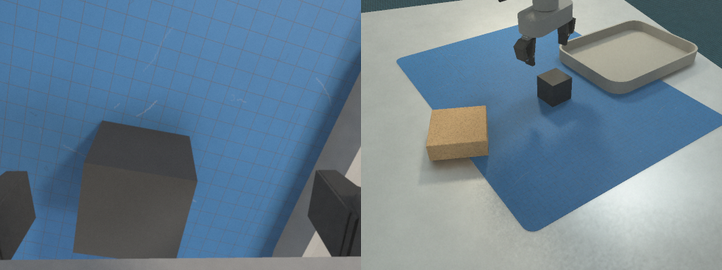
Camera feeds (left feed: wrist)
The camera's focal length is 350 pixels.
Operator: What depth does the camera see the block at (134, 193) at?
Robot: 13.5 centimeters or so.
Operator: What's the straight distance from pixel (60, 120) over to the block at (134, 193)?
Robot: Approximately 6.0 centimeters.
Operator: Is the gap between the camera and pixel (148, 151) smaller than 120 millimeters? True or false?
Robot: false
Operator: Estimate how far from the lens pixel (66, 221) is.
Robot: Approximately 19.1 centimeters.
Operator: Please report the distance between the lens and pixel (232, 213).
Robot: I'd say 19.5 centimeters.
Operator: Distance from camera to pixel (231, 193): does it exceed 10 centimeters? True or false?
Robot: true
